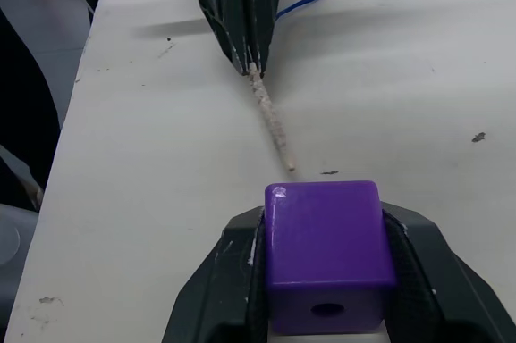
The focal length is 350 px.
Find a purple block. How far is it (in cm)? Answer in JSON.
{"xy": [331, 274], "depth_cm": 7.3}
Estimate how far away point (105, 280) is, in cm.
10.1
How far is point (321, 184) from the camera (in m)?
0.088
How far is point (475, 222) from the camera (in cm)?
10.8
